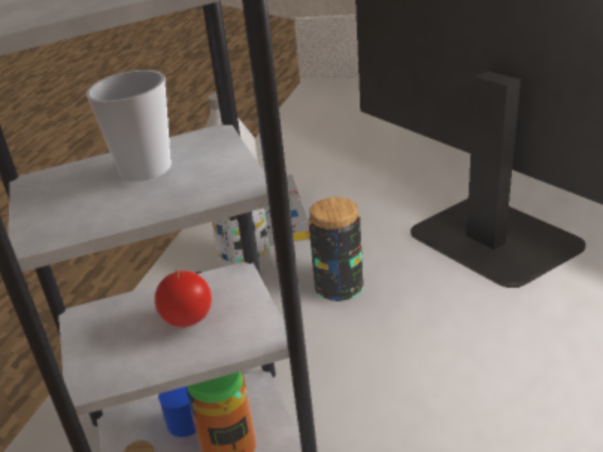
Straight-line distance, the cup seen at <133, 123> to the jar seen at <223, 419>?
A) 10 cm B) 35 cm C) 65 cm D) 19 cm
=> B) 35 cm
Compute the depth of the cup seen at <133, 123> in camera coordinates.
A) 63 cm B) 487 cm C) 124 cm D) 246 cm
=> A) 63 cm
Estimate the distance from the camera to pixel <17, 288>.
A) 36 cm B) 57 cm
=> B) 57 cm
Pixel <17, 288> from the cylinder seen at <176, 412>, distance?
A) 19 cm B) 33 cm
=> B) 33 cm
I need the actual distance from pixel <218, 451> to pixel <109, 430>, not the on-screen one.
A) 7 cm B) 28 cm C) 11 cm D) 17 cm
=> D) 17 cm
Say the depth of the jar seen at <223, 419>.
A) 77 cm B) 122 cm C) 192 cm
=> A) 77 cm
depth of the cylinder seen at <176, 412>
A) 163 cm B) 84 cm
=> B) 84 cm
